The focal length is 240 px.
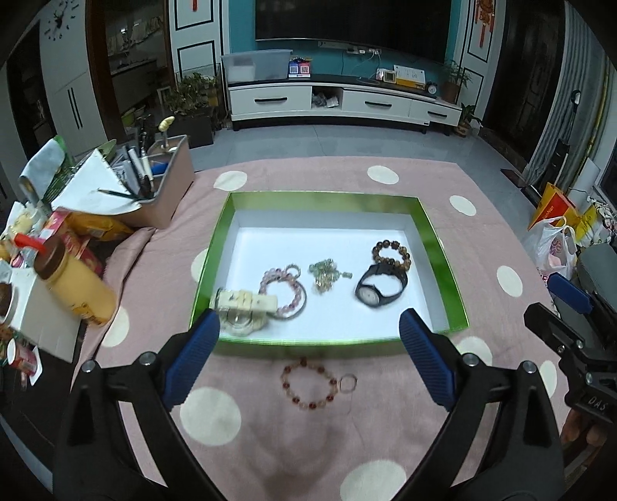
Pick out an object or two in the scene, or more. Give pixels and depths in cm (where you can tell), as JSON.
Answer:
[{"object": "green charm", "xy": [326, 273], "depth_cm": 30.5}, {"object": "red bead bracelet", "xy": [308, 387]}, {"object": "yellow bottle", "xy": [73, 285]}, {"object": "ring", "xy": [348, 382]}, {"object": "pink bead bracelet", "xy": [283, 290]}, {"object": "green box", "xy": [336, 344], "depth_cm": 18.8}]

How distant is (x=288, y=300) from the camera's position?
289 mm

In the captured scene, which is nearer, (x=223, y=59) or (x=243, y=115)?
(x=223, y=59)

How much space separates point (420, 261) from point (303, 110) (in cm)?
165.1

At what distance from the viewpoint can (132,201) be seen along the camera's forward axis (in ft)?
1.008

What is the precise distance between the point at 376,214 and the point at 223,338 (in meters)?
0.271

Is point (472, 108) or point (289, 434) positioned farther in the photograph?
point (472, 108)

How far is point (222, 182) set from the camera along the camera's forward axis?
44.8cm

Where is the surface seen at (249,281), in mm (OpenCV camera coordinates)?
(-78, 49, 305)

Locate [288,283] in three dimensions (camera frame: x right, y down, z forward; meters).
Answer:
(-0.027, 0.050, 0.305)

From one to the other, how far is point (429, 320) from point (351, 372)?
0.404 feet

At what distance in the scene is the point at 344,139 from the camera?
159.3cm

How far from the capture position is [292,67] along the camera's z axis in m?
1.387

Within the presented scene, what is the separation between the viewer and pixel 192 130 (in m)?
1.392

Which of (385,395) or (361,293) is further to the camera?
(361,293)

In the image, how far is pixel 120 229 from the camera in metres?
0.318

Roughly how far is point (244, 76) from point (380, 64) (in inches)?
45.74

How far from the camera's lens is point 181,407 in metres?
0.190
